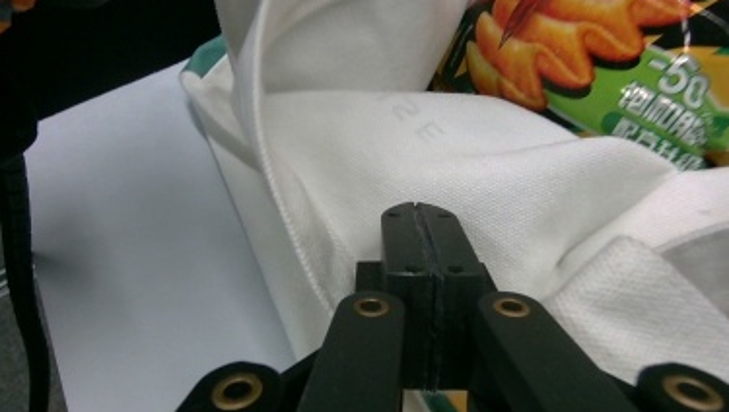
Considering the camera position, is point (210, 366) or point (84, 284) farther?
point (84, 284)

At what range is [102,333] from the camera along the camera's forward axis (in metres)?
0.19

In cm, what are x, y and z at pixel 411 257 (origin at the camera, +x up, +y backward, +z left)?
(-1.0, -8.4, -0.9)

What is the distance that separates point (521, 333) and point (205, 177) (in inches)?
8.62

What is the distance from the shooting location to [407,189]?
4.84 inches

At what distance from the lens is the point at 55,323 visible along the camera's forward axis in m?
0.20

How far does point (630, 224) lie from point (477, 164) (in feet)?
0.13

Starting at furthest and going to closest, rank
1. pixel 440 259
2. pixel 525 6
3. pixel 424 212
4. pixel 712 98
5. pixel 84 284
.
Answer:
pixel 84 284 → pixel 525 6 → pixel 712 98 → pixel 424 212 → pixel 440 259

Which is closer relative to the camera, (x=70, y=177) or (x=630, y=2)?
(x=630, y=2)

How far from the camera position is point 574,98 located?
6.03 inches

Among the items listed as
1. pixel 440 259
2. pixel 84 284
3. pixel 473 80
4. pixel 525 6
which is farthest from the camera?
pixel 84 284

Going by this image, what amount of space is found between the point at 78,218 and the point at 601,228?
10.14 inches

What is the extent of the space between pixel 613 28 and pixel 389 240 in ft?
0.39

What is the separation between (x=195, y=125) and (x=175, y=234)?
0.09 m

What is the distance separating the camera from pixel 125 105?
0.992ft

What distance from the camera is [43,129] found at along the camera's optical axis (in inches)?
11.75

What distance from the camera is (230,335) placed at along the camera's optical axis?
18.1 centimetres

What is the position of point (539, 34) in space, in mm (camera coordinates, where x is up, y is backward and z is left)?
(65, -158, -66)

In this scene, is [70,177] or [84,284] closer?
[84,284]

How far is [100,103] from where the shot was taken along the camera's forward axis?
0.31 meters

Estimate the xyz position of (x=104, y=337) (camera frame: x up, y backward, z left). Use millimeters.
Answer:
(-59, -190, 116)

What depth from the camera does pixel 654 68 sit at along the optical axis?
0.14 m
